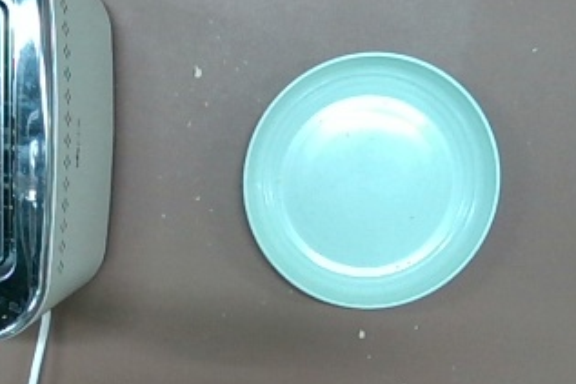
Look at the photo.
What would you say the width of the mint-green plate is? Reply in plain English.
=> Close to 19.8 cm.
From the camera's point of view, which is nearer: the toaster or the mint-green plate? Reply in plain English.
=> That's the toaster.
